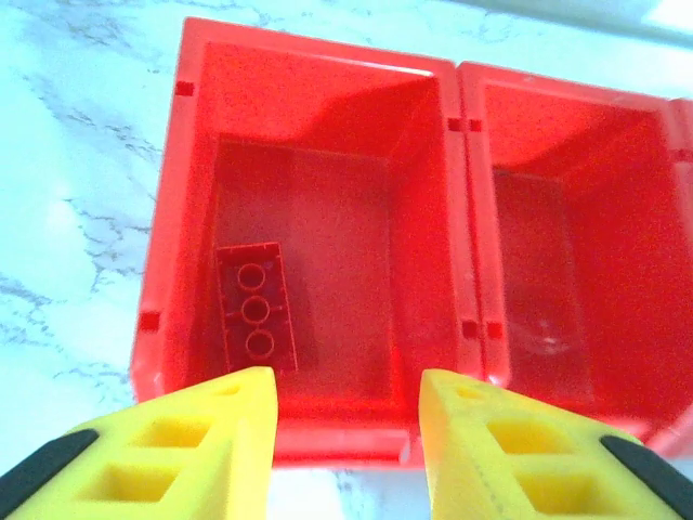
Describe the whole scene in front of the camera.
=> Open red plastic bins sit side by side on a pale, marble-patterned surface. The left bin holds a single red toy brick lying with its hollow underside facing up. Two yellow gripper fingers reach in from the bottom of the view.
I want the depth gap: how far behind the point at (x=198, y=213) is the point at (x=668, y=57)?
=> About 6.7 inches further away.
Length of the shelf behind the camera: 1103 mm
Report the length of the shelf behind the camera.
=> The shelf behind the camera is 1103 mm long.
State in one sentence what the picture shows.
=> The picture shows a yellow two-fingered gripper above red plastic bins, one of which has a red toy brick inside.
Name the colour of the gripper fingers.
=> Bright yellow
